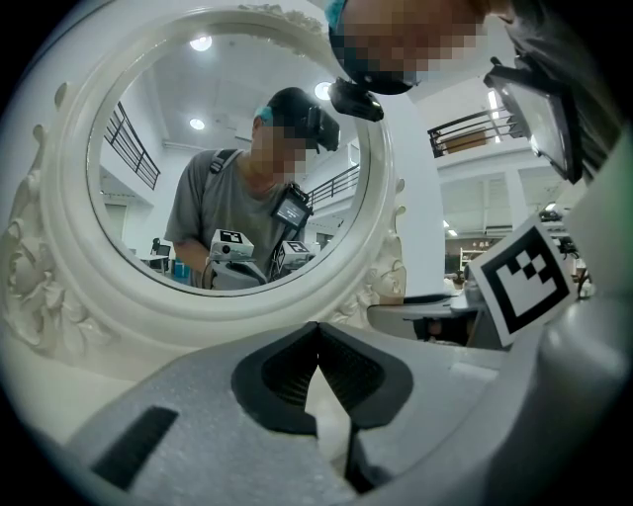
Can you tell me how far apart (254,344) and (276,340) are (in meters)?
0.013

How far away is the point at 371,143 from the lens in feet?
0.869

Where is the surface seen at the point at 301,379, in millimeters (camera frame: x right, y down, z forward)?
(-11, 87, 82)

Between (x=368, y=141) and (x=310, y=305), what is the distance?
34.1cm

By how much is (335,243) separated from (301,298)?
4.11 inches

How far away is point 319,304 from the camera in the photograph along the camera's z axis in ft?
0.535

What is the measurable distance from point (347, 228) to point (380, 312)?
134 mm

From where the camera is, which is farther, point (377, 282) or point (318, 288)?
point (377, 282)

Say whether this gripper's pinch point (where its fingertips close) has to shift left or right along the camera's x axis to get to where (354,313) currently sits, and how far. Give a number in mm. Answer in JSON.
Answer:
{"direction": "right", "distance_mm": 49}

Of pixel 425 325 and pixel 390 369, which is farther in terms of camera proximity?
pixel 425 325

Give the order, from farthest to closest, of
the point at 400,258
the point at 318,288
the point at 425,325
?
1. the point at 400,258
2. the point at 318,288
3. the point at 425,325

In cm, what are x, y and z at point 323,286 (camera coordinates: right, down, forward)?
(0.8, 4.0, 16.6)

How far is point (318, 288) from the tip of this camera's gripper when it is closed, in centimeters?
5.5

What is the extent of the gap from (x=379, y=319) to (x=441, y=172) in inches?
145.65

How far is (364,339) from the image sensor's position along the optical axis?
78mm

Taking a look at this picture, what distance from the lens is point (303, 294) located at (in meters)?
0.154

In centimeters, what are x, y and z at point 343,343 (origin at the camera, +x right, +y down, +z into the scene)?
(1.5, 5.3, 7.6)

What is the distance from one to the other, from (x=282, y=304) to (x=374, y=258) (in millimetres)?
150

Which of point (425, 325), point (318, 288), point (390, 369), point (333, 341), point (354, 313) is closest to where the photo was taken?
point (390, 369)

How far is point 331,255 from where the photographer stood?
0.668ft

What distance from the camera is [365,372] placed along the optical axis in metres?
0.059

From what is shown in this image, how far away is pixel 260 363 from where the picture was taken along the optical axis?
0.181ft

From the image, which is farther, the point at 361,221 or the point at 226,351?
the point at 361,221

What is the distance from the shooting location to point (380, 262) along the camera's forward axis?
243 mm

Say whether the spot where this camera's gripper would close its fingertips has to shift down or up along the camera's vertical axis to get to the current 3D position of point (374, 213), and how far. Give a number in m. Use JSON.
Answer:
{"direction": "up", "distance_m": 0.114}

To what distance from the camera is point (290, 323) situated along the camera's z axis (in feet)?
0.469

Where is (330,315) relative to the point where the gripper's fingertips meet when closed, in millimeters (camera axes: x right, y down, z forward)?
(10, 30, 73)
